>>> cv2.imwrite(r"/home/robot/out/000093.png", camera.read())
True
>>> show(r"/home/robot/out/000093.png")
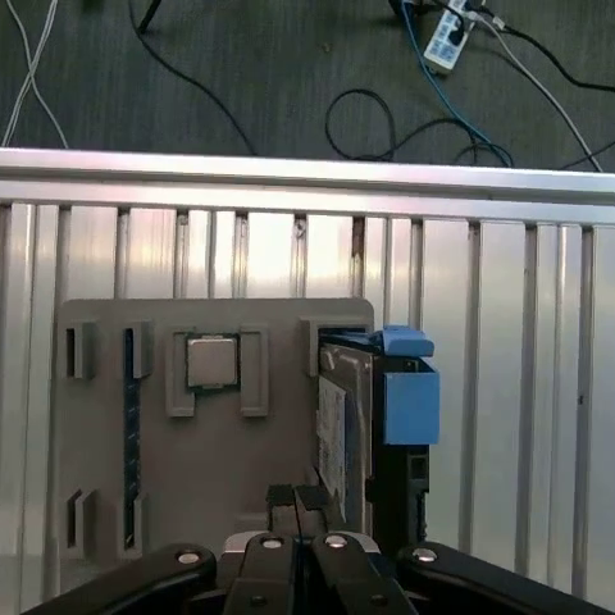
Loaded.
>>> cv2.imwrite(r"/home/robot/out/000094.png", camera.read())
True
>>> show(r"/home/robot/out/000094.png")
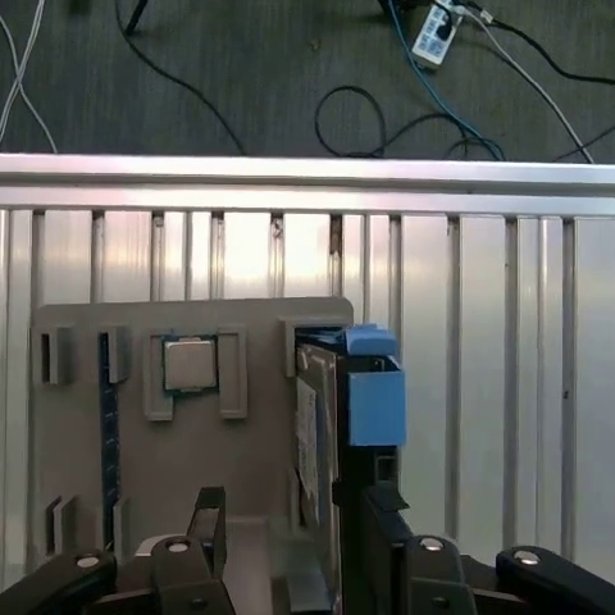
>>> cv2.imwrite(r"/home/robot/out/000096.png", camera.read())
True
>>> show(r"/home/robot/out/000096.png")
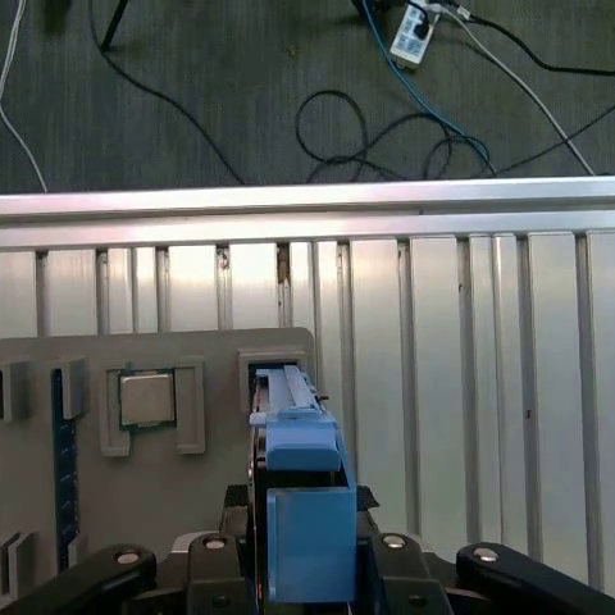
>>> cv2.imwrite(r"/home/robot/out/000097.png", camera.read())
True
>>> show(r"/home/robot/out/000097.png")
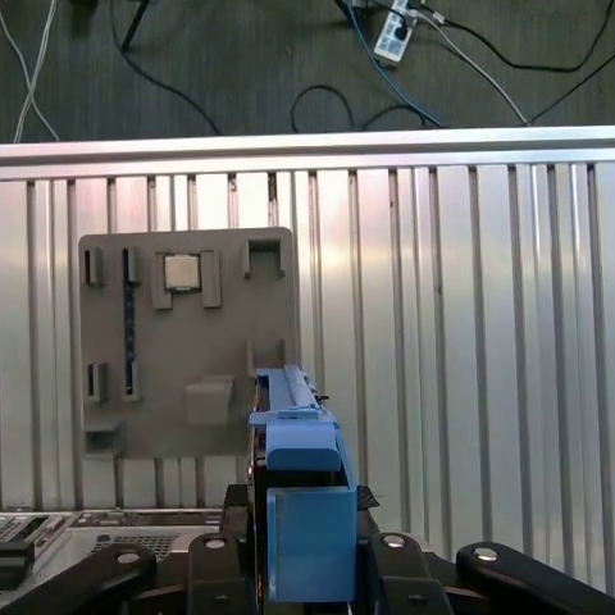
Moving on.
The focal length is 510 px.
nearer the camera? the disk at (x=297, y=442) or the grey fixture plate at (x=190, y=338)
The disk.

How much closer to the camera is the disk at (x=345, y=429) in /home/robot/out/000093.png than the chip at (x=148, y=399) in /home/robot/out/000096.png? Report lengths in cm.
8.8 cm.

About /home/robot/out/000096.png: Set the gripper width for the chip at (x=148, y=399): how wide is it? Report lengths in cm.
Approximately 3.2 cm.

